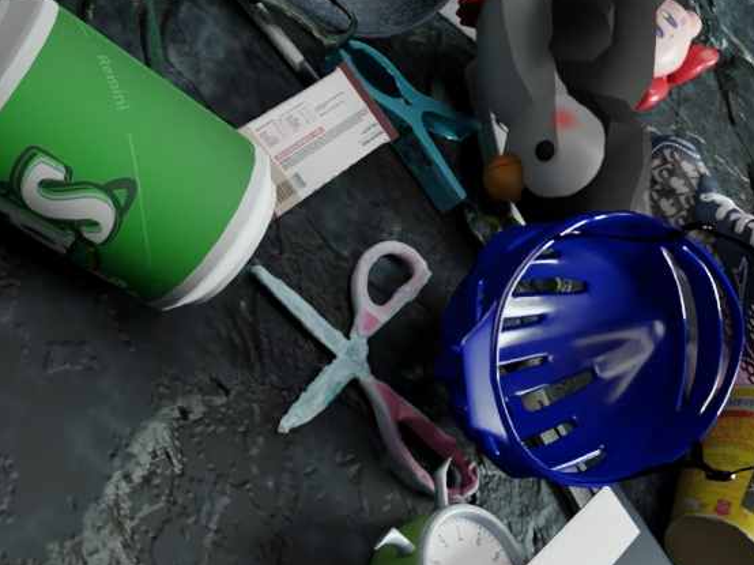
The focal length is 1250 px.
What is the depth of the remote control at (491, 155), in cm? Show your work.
Edge pixels: (466, 65), (502, 229)
True size across the line of sight ≈ 11.9 cm
Size in the image = √((502 - 466)² + (229 - 65)²) = 168 px
Depth = focal length × true size / size in the image = 1250 × 11.9 / 168 = 88.5 cm
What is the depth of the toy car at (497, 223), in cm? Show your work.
Edge pixels: (465, 202), (574, 289)
True size across the line of sight ≈ 9.0 cm
Size in the image = √((574 - 465)² + (289 - 202)²) = 139 px
Depth = focal length × true size / size in the image = 1250 × 9.0 / 139 = 80.9 cm
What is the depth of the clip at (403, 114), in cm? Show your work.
Edge pixels: (343, 44), (466, 196)
True size across the line of sight ≈ 12.2 cm
Size in the image = √((466 - 343)² + (196 - 44)²) = 196 px
Depth = focal length × true size / size in the image = 1250 × 12.2 / 196 = 77.8 cm
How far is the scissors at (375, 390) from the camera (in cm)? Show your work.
Edge pixels: (378, 242), (424, 492)
True size across the line of sight ≈ 13.7 cm
Size in the image = √((424 - 378)² + (492 - 242)²) = 254 px
Depth = focal length × true size / size in the image = 1250 × 13.7 / 254 = 67.4 cm
